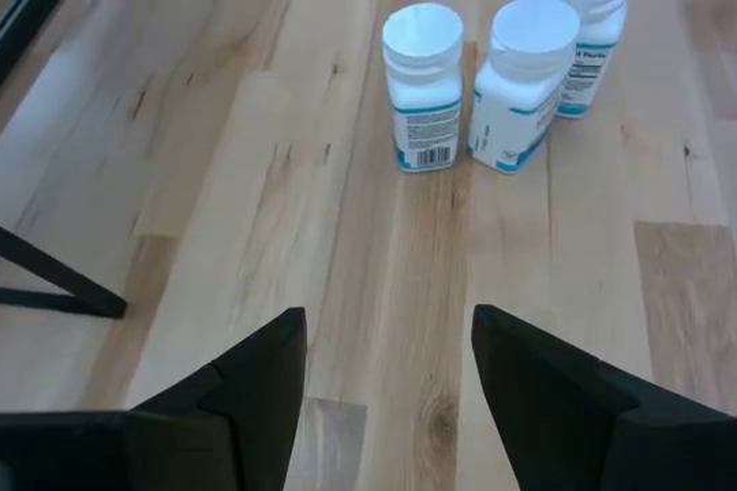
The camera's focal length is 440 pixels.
Q: What's the planar correction from the current tool axis to the chunky white medicine bottle at x=591, y=45? No need to be exact.
A: 116mm right / 78mm up
Q: How far forward is the chunky white medicine bottle at x=591, y=45, measured from the fingertips along where the gripper points? No need to be exact.
A: 154mm
